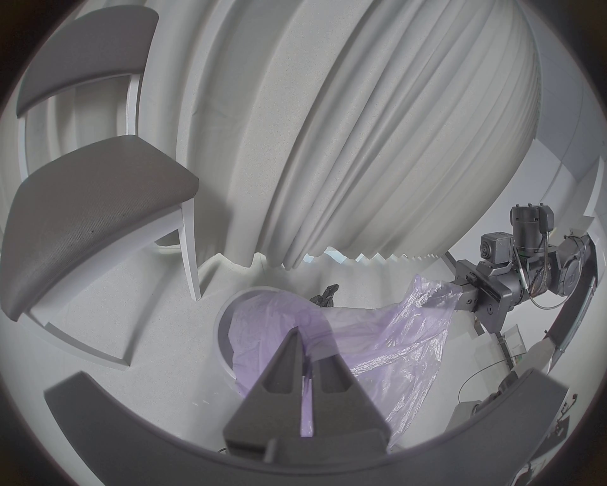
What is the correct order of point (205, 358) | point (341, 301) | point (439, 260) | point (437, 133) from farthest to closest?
point (439, 260) > point (341, 301) > point (437, 133) > point (205, 358)

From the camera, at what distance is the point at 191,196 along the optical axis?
0.749 feet

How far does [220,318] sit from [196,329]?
0.251 metres

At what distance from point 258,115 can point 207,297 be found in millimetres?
586

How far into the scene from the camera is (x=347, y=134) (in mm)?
356

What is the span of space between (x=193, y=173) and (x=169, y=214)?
14.1 cm

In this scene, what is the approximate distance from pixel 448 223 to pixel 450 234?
0.477m

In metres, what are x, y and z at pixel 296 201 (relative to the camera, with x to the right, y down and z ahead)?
(-0.020, -0.134, 0.507)

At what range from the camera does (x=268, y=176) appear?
1.331 feet

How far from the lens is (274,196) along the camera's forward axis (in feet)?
1.445

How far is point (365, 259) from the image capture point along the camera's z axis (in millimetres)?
1117

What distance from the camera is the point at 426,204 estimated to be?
79.2 centimetres

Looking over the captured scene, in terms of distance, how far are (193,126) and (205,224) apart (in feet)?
0.984

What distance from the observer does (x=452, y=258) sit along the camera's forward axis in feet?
7.481

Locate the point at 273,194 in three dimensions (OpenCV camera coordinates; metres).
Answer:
(-0.081, -0.134, 0.434)

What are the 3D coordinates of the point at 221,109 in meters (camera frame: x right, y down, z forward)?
(-0.169, -0.276, 0.257)

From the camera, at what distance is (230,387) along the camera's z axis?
0.360 meters

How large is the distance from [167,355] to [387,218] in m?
1.041

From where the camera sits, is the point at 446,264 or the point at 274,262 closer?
the point at 274,262

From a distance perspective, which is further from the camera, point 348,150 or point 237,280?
point 237,280

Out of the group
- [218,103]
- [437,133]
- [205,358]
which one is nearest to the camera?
[218,103]

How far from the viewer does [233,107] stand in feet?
0.910
